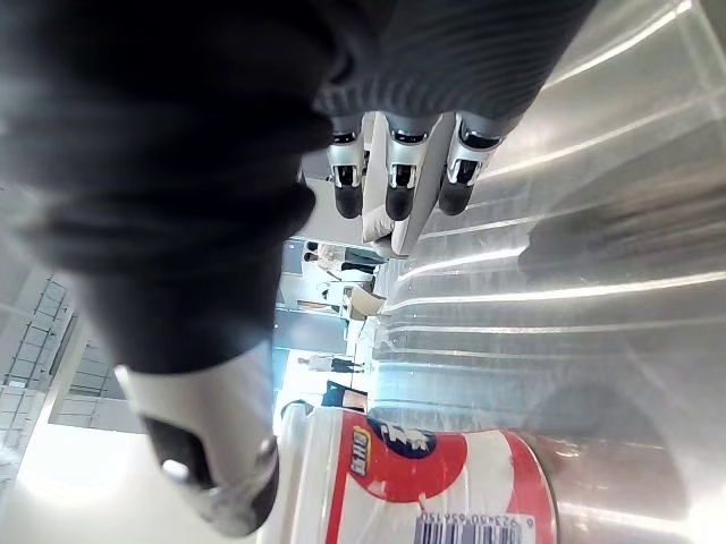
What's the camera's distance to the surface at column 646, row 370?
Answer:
Around 13.2 centimetres
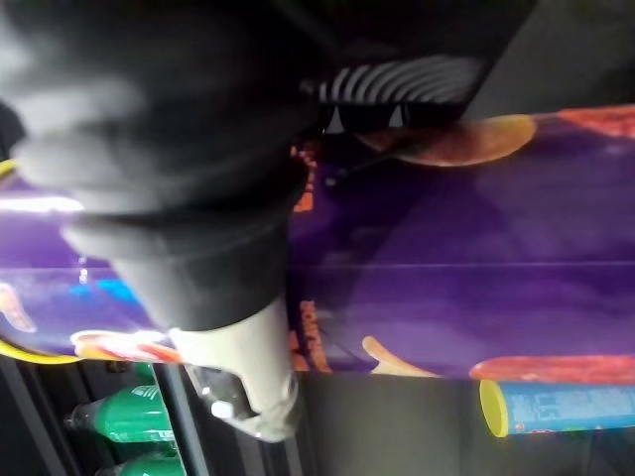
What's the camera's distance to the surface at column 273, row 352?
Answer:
Around 7.6 centimetres
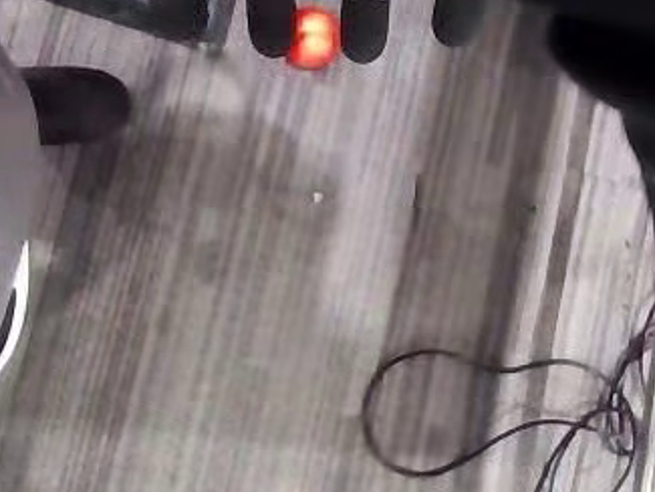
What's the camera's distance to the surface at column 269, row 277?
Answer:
Around 65.2 centimetres
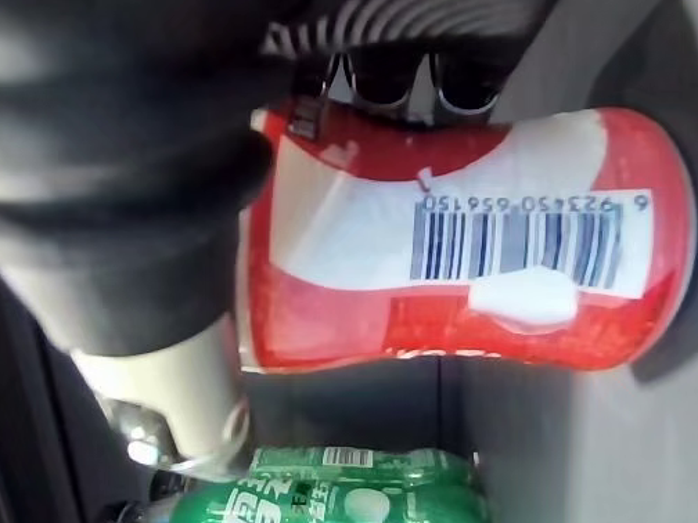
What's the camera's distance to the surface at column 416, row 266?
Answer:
Around 8.5 centimetres
